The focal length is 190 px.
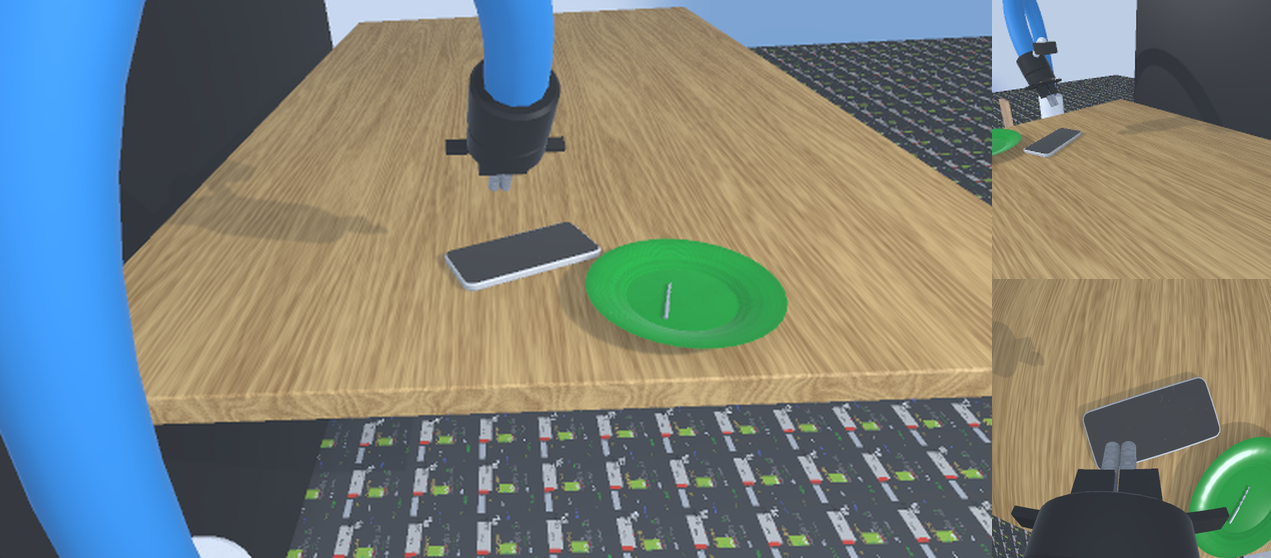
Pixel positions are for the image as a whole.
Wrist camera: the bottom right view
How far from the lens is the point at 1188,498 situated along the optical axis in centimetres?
20.0

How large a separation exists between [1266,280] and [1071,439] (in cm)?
40.2

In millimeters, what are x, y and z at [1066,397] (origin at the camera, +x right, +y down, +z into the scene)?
(-80, -25, 216)

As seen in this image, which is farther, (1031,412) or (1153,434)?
(1031,412)

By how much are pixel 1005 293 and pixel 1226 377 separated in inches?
15.72

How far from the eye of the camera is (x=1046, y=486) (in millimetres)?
216

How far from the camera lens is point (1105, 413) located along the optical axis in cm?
20.3

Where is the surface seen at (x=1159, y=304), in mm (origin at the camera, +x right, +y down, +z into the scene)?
(36, -149, 209)

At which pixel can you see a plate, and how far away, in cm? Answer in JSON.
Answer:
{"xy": [1261, 500], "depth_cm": 18.7}

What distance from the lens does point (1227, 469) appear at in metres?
0.19

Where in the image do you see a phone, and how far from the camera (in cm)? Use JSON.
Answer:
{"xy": [1155, 420], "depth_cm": 19.8}

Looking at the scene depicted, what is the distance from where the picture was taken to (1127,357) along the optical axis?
211mm

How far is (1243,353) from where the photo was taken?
0.20m

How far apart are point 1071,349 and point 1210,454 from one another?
214mm

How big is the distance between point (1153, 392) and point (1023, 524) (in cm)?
17.1

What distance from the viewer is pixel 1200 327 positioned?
20.4 cm

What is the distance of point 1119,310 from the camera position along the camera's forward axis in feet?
0.70
